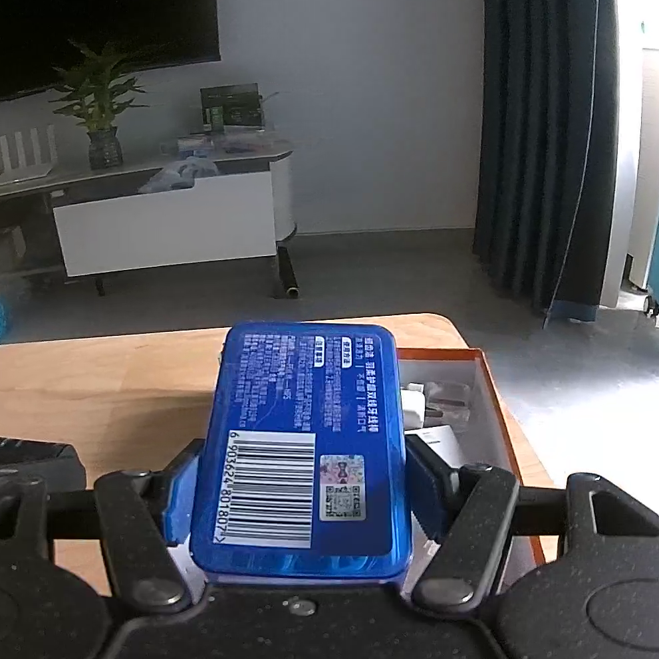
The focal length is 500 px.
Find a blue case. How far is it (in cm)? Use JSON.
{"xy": [300, 491], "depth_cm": 11.0}
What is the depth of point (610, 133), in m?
0.97
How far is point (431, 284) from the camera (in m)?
1.48
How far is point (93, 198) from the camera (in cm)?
120.6
